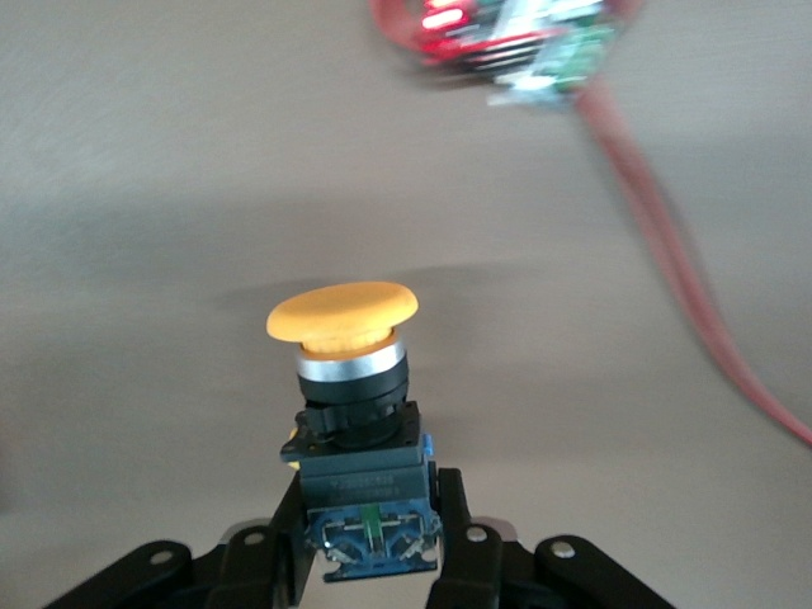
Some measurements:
Q1. Estimate the camera's range to the yellow-capped button. Give it in millimetres. Tell me briefly.
A1. 116 millimetres or so.

Q2. I need the length of the yellow-capped button. Give it in millimetres. Tell me briefly.
A2. It's about 36 millimetres long.

